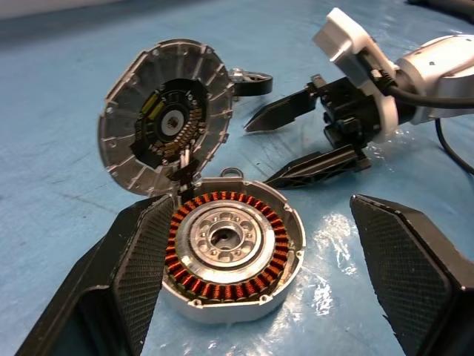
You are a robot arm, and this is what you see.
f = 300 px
Side to side, the width of the lid at <167, 114> is about 8 cm.
